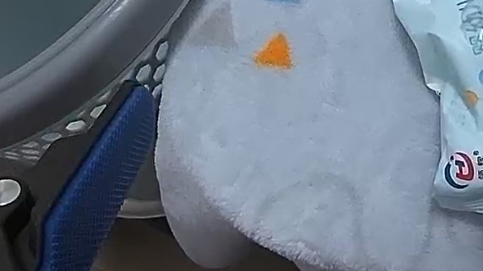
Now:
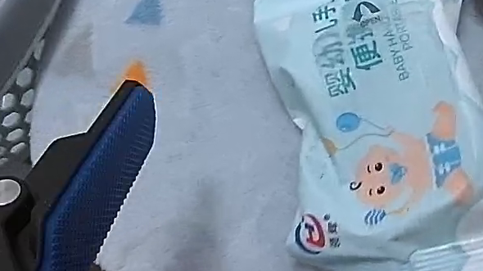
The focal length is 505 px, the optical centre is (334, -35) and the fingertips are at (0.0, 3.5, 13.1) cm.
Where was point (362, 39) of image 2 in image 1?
out of view
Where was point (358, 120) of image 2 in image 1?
out of view
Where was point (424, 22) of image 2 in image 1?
out of view
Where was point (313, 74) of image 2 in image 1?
[458, 37]
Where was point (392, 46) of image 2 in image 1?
out of view
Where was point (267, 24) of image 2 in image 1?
[408, 1]
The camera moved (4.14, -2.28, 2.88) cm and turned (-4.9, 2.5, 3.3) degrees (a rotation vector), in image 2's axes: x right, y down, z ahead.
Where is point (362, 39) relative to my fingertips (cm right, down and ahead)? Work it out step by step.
Same point in image 1: out of view, so can't triangulate
Estimated depth ≈ 13.8 cm
Right of the camera = (x - centre x) · depth / focal length = (362 - 334) · 13.8 / 505 = 0.8 cm
Down from the camera = (y - centre y) · depth / focal length = (39 - (-35)) · 13.8 / 505 = 2.0 cm
From the fingertips = (right, down, depth) - fingertips = (0.8, 2.0, 13.8) - (0.0, 3.5, 13.1) = (0.8, -1.5, 0.7) cm
Between the fingers? maybe
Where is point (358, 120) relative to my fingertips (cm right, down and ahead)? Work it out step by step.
Same point in image 1: out of view, so can't triangulate
Estimated depth ≈ 13.3 cm
Right of the camera = (x - centre x) · depth / focal length = (358 - 334) · 13.3 / 505 = 0.6 cm
Down from the camera = (y - centre y) · depth / focal length = (120 - (-35)) · 13.3 / 505 = 4.1 cm
From the fingertips = (right, down, depth) - fingertips = (0.6, 4.1, 13.3) - (0.0, 3.5, 13.1) = (0.6, 0.6, 0.2) cm
Between the fingers? yes
